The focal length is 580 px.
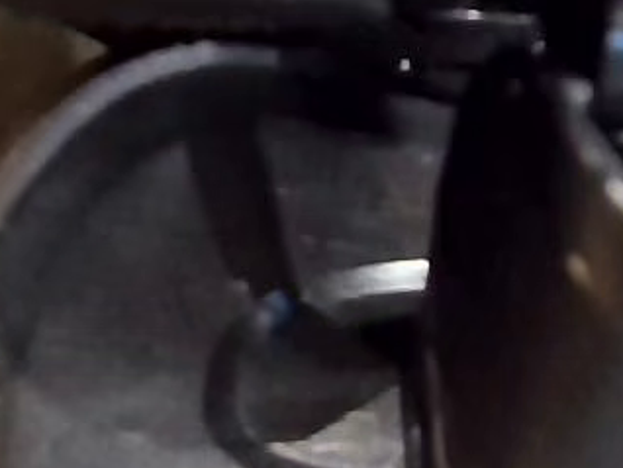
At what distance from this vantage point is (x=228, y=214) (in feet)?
0.305

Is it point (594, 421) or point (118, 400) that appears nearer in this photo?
point (594, 421)

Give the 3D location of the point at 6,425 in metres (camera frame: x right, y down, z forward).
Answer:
(-0.045, 0.028, 0.091)

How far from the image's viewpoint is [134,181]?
0.089m

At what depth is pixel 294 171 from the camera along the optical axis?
0.091 metres

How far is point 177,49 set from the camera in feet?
0.262

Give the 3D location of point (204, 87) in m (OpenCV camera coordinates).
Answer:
(-0.015, -0.021, 0.083)

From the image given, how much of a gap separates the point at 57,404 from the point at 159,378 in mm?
15

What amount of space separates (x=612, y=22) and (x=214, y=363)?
0.078 m

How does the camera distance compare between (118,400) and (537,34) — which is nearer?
(537,34)

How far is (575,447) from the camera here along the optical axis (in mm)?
56

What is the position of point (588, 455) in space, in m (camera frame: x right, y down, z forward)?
(0.026, 0.020, 0.056)

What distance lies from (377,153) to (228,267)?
30 mm

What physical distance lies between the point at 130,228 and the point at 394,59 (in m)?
0.047

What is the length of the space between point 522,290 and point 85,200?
6.3 centimetres

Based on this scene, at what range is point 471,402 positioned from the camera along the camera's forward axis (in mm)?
66

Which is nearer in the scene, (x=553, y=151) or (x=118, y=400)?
(x=553, y=151)

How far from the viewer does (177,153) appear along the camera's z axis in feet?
0.290

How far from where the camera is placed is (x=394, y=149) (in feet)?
0.301

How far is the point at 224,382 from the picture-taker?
0.332ft

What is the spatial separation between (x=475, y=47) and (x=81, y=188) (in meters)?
0.058
